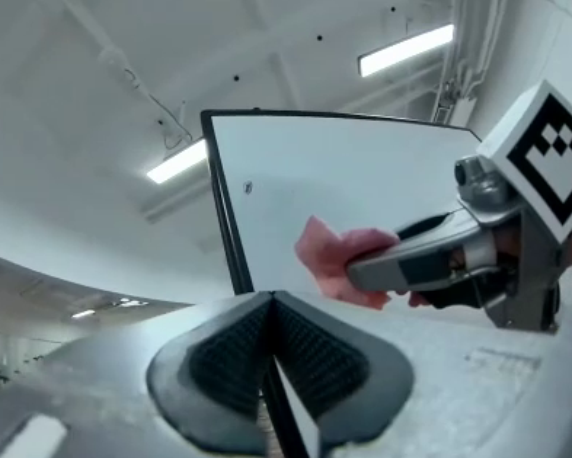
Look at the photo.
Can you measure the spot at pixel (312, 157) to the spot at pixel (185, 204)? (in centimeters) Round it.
289 cm

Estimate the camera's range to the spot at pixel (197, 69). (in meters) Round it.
1.69 m

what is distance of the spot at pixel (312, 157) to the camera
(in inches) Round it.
16 in

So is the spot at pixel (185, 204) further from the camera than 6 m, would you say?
no

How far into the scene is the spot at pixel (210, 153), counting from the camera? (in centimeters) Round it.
34 cm

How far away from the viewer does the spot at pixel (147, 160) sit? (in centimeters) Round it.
231 cm

